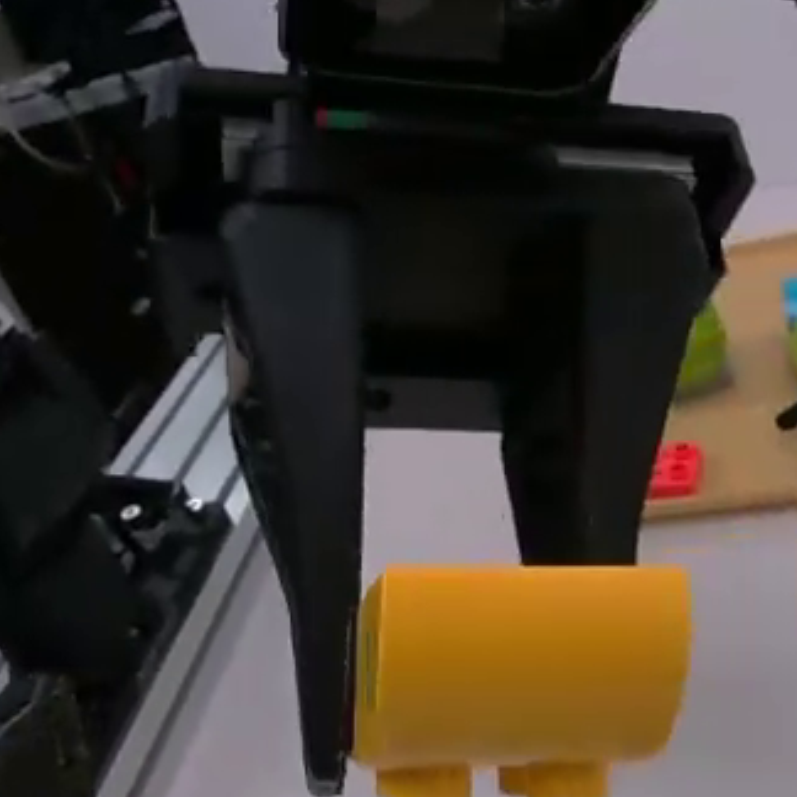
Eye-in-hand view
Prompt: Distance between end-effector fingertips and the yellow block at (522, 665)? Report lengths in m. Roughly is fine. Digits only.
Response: 0.01

